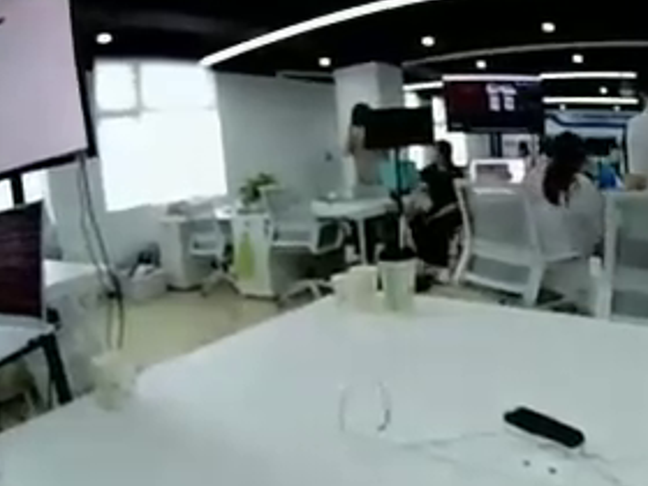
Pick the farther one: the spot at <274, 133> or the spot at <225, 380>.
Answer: the spot at <274, 133>
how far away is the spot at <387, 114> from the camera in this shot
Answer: It's about 4.1 metres away.
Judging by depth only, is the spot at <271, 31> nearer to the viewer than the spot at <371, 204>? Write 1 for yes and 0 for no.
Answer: 0
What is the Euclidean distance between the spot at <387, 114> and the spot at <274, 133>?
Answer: Straight line: 2.4 metres.
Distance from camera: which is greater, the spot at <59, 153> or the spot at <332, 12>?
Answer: Looks like the spot at <332, 12>.
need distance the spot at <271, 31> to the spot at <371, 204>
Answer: The distance is about 2.3 metres.
